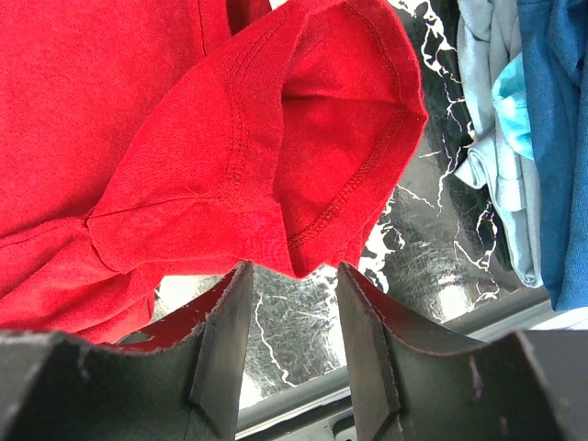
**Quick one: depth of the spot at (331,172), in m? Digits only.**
0.206

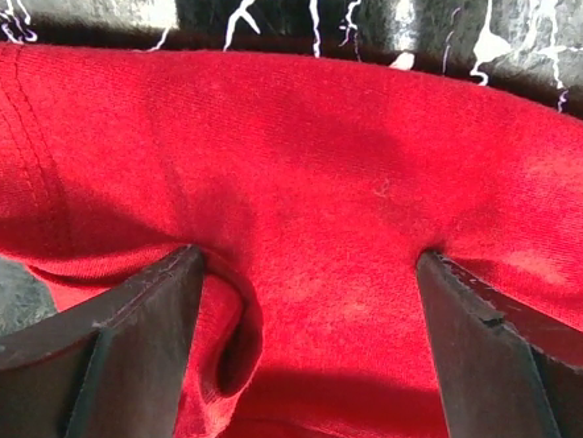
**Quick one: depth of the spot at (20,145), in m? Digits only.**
0.128

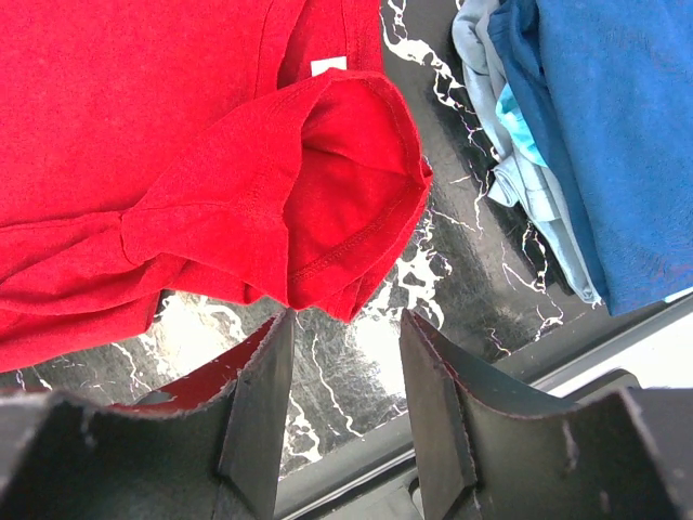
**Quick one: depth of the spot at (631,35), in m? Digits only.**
0.208

